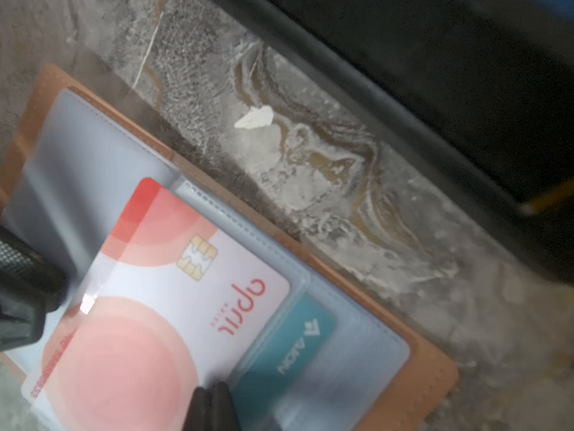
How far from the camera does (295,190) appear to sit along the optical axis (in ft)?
0.338

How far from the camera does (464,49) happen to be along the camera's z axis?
0.201 feet

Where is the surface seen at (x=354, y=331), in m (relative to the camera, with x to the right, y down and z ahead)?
(0.018, 0.030, 0.093)

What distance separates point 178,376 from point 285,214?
5.9cm

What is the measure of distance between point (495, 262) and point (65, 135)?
14.1 centimetres

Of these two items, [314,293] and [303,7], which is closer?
[303,7]

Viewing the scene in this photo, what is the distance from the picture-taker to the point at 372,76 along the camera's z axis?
71 millimetres

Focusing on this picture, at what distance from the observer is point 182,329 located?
0.090 metres

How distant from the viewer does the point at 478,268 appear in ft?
0.322

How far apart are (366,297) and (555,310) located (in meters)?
0.043

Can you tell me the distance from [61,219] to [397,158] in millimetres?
114

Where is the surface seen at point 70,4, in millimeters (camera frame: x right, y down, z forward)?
(-90, -84, 114)

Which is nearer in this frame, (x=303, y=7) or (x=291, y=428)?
(x=303, y=7)

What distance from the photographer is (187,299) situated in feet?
0.295

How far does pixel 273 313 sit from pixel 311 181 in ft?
0.131

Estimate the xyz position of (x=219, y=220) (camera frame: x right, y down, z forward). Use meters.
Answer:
(-0.021, 0.001, 0.093)

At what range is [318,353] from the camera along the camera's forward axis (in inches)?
3.63

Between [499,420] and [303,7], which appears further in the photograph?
[499,420]

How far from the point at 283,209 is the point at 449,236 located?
0.046m

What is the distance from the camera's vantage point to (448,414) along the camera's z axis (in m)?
0.097

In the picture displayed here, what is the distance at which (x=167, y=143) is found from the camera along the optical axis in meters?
0.107
